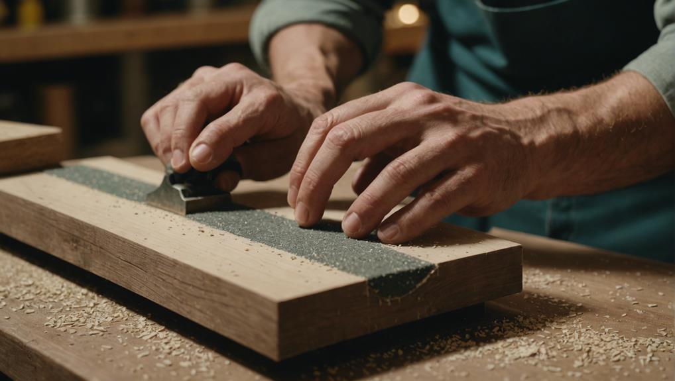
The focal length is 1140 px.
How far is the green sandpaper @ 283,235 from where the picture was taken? Around 79.0 cm.
